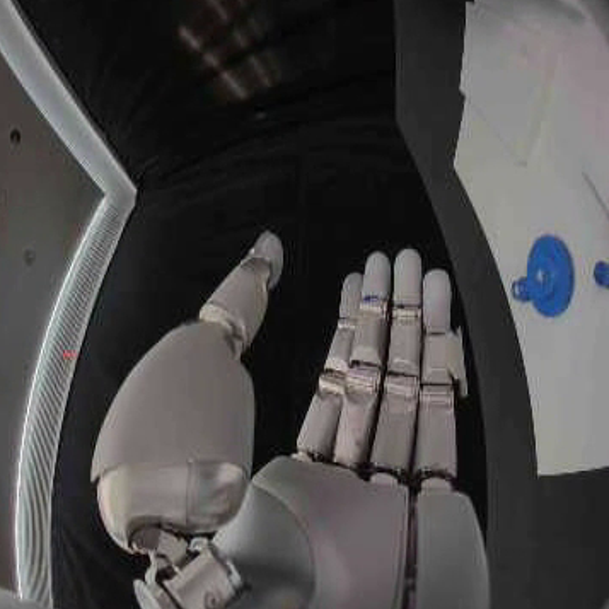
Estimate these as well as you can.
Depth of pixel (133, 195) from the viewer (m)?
1.461 m

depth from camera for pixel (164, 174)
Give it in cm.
140.3 cm

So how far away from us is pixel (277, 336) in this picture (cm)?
72.8 cm

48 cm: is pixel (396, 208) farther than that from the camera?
yes

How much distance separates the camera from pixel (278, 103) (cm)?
107.1 cm

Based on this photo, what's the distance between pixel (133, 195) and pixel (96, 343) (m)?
1.005 m

